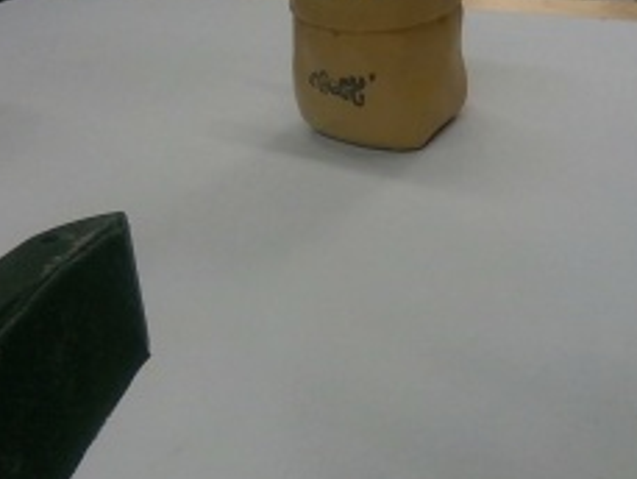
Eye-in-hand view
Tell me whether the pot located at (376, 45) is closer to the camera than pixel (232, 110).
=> Yes
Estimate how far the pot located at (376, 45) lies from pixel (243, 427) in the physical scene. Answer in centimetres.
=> It comes to 16.4 cm.
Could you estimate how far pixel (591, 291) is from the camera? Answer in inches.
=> Pixel (591, 291) sits about 7.4 in away.
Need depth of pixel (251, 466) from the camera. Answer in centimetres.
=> It's about 16.7 cm away.
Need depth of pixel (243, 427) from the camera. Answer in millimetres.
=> It's roughly 178 mm from the lens.
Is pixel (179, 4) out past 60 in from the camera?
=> No
